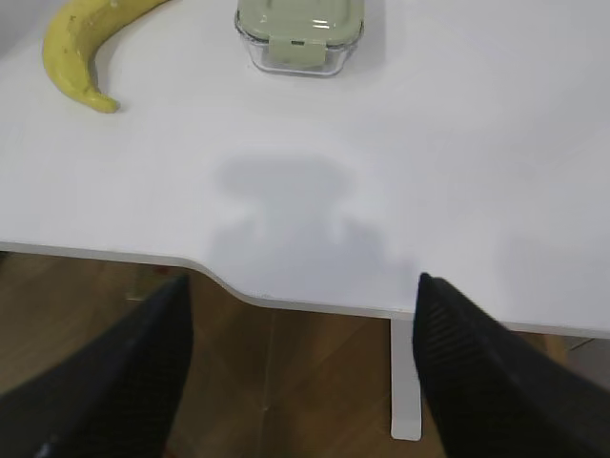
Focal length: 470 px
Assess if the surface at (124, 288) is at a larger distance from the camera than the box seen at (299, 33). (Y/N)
Y.

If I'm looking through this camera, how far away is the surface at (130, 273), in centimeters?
The distance from the camera to the surface at (130, 273) is 117.3 centimeters.

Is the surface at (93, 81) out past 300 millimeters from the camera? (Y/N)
Y.

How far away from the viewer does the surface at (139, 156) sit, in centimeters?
The depth of the surface at (139, 156) is 36.9 centimeters.

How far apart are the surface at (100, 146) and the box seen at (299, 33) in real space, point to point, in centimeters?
The box seen at (299, 33) lies at a distance from the surface at (100, 146) of about 18.0 centimeters.

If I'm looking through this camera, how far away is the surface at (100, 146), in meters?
Measured from the camera, the surface at (100, 146) is 0.372 meters away.

